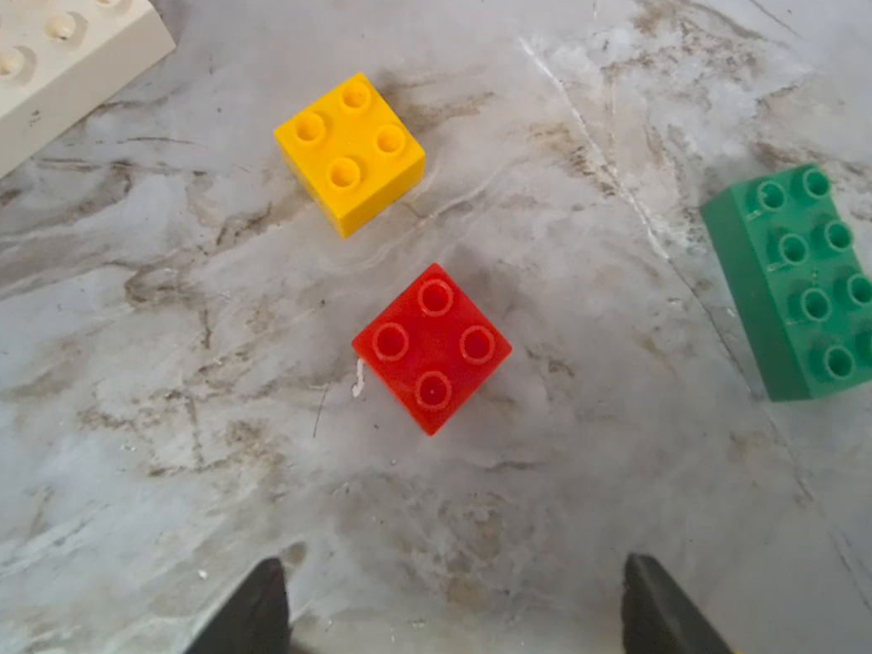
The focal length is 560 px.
Q: If someone looked at this image through the back of the sheet, on which side of the long dark green brick near (802, 283) would they see the long white brick near (28, 53), left or right?
A: Right.
Q: Is pulling the red brick near (433, 347) to the right in the photo a way to move it away from the long dark green brick near (802, 283)?
A: No.
Q: If the red brick near (433, 347) drifted to the left in the image and the long white brick near (28, 53) didn't move, would the two get closer horizontally?
A: Yes.
Q: If the photo were flipped upside down, which of the long white brick near (28, 53) or the long dark green brick near (802, 283) would end up nearer the top edge?
A: The long dark green brick.
